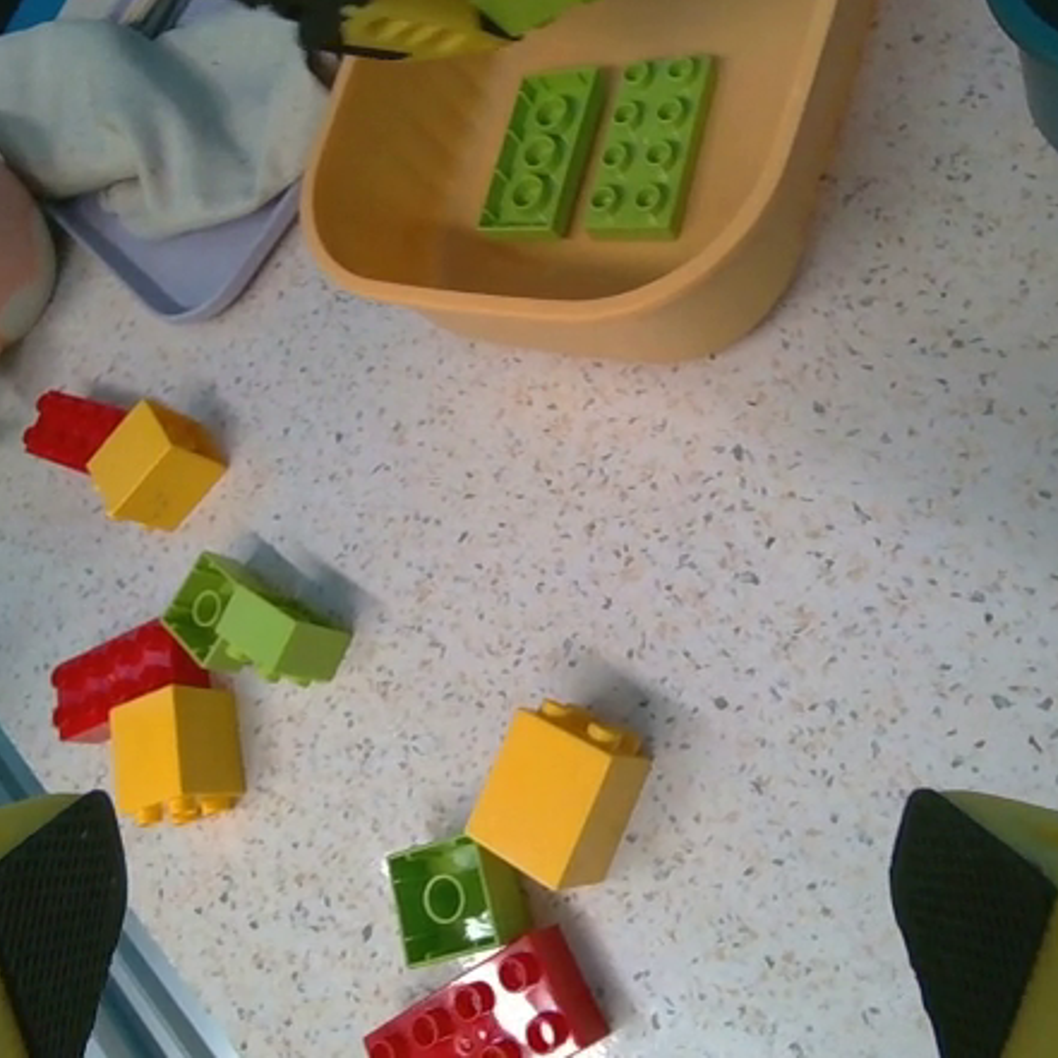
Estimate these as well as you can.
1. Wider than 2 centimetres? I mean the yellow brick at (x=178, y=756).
yes
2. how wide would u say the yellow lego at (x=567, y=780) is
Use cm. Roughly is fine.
4
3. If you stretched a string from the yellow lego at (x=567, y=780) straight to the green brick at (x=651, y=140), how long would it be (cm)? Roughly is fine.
21
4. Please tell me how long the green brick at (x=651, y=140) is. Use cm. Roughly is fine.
6
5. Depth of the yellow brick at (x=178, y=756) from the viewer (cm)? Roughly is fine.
32
